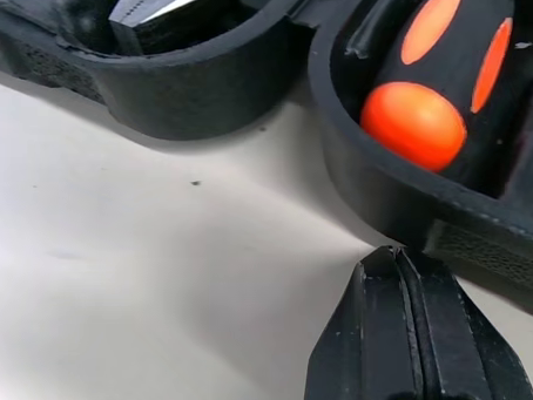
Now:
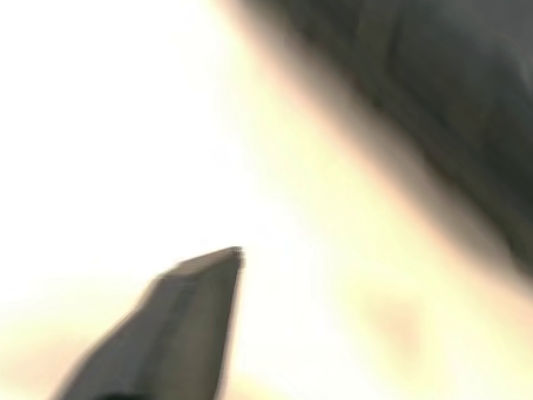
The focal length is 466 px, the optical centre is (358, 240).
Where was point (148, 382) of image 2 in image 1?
on the gripper
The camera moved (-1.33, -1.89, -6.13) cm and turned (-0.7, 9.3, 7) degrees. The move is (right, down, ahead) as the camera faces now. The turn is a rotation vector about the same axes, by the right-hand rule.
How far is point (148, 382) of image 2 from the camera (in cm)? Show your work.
Same point in image 1: it moves with the camera, so can't triangulate
Estimated depth ≈ 6.0 cm
